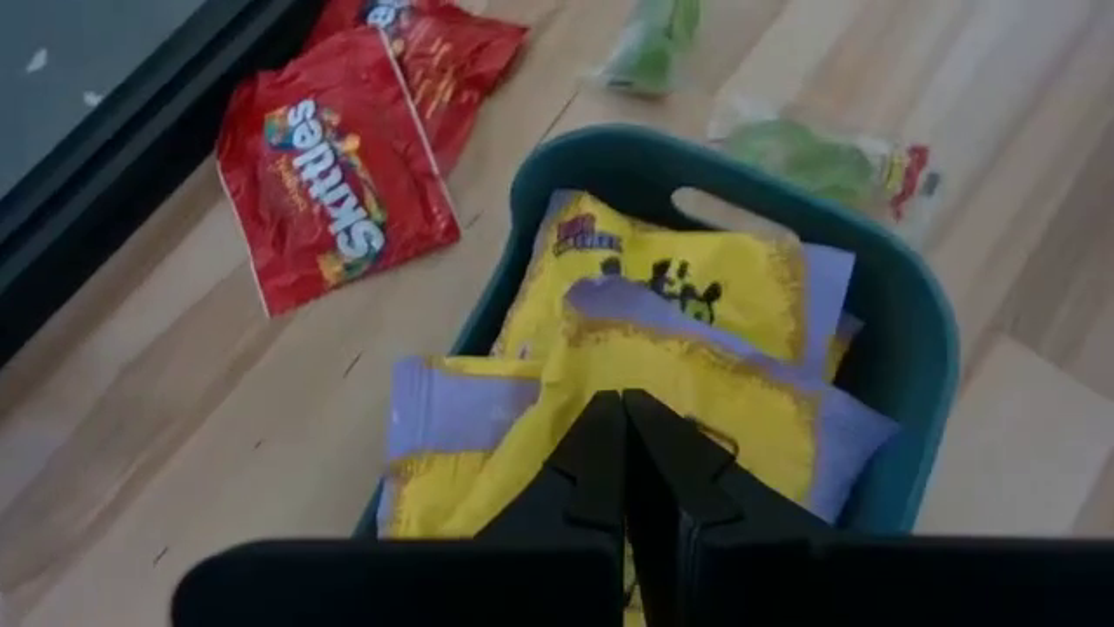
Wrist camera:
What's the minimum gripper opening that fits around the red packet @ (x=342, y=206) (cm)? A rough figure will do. 7
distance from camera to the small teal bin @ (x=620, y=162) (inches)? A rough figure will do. 5
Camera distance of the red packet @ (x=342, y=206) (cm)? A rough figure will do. 18
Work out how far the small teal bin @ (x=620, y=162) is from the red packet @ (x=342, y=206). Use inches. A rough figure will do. 4
